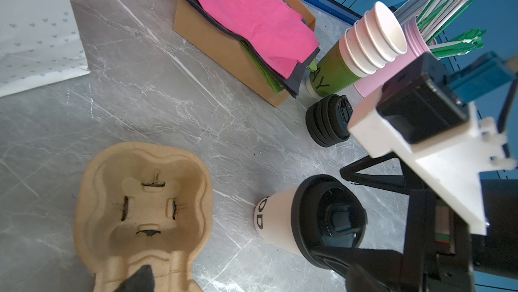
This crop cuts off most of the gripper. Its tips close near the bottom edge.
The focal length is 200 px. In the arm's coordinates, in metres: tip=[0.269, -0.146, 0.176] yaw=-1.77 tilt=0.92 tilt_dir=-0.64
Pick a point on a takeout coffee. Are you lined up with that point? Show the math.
Takeout coffee: pixel (276, 222)
Spot straight below the gripper: (193, 258)
Error right in the picture ≈ 0.095 m
Error up in the picture ≈ 0.031 m
Picture right, in the arm's axes = (cos(yaw), sin(yaw)) = (cos(-1.77), sin(-1.77)) = (-0.198, -0.980)
Picture up, in the arm's axes = (-sin(yaw), cos(yaw)) = (0.980, -0.198)
Move = error right * picture right + error up * picture up = 0.095 * (-0.198, -0.980) + 0.031 * (0.980, -0.198) = (0.012, -0.099) m
New position = tip + move = (0.269, -0.146) + (0.012, -0.099) = (0.281, -0.245) m
Distance to move = sqrt(0.012^2 + (-0.099)^2) = 0.100 m
Lined up (within 0.02 m)? 0.100 >= 0.02, so no
